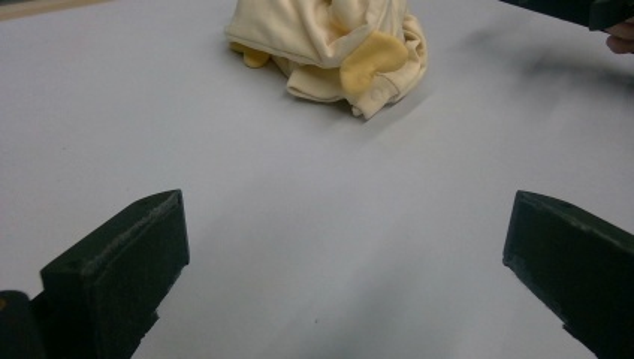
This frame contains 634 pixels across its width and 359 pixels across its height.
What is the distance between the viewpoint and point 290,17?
0.801 ft

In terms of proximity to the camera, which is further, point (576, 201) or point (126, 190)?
point (576, 201)

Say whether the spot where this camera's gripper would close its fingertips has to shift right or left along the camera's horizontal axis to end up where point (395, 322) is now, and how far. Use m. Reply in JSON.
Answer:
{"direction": "right", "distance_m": 0.027}

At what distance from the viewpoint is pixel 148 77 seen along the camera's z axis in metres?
0.26

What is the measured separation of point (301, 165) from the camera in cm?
21.3

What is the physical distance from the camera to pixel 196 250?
0.16 m

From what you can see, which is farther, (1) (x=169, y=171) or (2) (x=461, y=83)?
(2) (x=461, y=83)

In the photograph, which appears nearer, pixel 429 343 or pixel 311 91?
pixel 429 343

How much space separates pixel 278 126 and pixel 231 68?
0.292ft

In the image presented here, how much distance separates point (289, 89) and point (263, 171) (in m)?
0.08

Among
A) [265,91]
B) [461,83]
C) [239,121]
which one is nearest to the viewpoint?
[239,121]

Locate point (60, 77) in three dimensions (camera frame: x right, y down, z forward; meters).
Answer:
(-0.197, -0.079, 0.247)

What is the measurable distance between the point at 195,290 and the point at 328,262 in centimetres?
6.5

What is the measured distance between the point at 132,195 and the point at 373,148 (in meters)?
0.16

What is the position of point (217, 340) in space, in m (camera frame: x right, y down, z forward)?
(-0.042, 0.068, 0.137)

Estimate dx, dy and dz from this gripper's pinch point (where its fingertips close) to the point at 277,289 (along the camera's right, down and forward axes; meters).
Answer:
(-0.029, 0.045, 0.042)

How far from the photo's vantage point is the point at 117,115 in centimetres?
22.5

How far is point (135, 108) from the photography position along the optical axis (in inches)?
9.16

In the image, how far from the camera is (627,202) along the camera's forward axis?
227mm

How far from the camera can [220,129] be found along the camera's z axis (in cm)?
22.7

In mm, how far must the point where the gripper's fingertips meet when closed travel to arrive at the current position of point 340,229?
72

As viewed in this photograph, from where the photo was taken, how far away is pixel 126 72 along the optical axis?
26.1 centimetres

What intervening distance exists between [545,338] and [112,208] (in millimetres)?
229

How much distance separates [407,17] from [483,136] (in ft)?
0.39

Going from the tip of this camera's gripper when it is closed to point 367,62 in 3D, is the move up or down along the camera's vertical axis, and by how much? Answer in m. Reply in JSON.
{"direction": "up", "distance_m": 0.085}

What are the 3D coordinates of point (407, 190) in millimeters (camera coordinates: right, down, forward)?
(58, 7, 209)

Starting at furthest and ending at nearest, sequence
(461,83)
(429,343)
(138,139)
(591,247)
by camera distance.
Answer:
(461,83) > (138,139) > (429,343) > (591,247)
